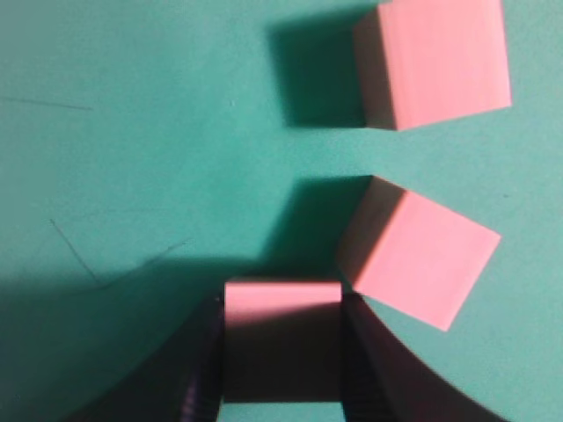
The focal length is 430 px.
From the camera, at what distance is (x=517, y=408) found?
0.16 m

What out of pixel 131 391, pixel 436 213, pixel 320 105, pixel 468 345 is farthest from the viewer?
pixel 468 345

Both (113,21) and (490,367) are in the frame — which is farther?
(490,367)

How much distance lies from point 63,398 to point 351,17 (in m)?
0.16

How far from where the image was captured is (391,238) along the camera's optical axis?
114 millimetres

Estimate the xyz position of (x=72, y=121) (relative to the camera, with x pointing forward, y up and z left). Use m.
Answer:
(0.130, 0.022, 0.063)

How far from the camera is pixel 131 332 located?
14.5 centimetres

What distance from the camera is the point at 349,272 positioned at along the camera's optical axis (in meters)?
0.12

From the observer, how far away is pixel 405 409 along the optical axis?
0.224 feet

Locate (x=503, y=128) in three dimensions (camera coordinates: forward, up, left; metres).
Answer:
(0.140, 0.021, -0.071)

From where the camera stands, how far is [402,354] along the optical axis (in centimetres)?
8.5

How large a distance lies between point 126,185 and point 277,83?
0.06 meters

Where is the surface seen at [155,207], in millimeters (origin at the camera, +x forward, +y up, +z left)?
(137, -4, 41)

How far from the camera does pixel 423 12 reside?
102 mm

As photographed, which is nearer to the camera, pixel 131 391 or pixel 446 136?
pixel 131 391

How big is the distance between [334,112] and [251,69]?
2.9 cm

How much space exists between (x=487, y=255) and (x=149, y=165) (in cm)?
10.1

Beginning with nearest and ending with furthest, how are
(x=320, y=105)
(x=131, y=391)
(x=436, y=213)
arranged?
1. (x=131, y=391)
2. (x=436, y=213)
3. (x=320, y=105)

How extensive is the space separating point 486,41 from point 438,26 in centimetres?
1.3

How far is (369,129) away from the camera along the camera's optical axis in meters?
0.14

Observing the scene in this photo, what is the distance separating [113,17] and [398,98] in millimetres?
84

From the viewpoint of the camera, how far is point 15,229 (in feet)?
0.44

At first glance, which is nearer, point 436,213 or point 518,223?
point 436,213
